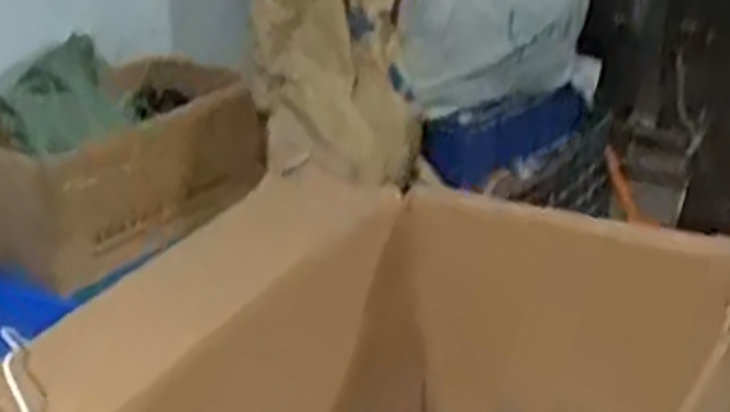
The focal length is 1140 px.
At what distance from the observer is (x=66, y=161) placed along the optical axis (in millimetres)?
1308

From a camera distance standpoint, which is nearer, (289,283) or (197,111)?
(289,283)

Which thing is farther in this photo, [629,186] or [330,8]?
[629,186]

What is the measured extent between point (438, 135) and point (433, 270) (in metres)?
1.026

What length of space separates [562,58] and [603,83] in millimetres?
200

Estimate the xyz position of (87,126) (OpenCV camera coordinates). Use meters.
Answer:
(-0.360, -0.103, 1.461)

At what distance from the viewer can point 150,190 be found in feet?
4.591

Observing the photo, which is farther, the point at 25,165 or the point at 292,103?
the point at 292,103

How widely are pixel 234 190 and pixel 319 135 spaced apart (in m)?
0.332

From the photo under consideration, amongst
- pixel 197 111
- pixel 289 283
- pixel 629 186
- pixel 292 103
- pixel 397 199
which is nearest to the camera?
pixel 397 199

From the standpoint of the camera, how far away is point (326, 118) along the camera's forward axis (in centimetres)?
178.8

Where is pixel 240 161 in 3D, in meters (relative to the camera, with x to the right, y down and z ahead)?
(-0.171, -0.060, 1.558)

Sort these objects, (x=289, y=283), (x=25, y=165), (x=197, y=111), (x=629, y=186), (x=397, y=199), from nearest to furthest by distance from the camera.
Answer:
(x=397, y=199), (x=289, y=283), (x=25, y=165), (x=197, y=111), (x=629, y=186)

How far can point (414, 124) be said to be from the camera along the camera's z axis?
1.767 m

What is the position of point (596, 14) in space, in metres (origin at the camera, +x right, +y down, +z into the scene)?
(0.456, -0.378, 2.283)

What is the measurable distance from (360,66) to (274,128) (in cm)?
17.1

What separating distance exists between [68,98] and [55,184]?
0.171 meters

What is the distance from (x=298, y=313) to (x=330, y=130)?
66.7 cm

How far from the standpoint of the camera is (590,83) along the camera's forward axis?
2300 millimetres

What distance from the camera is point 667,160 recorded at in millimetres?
2499

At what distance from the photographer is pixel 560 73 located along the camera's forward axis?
2.121 m

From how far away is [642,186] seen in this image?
99.19 inches

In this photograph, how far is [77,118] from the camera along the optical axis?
1.444 metres
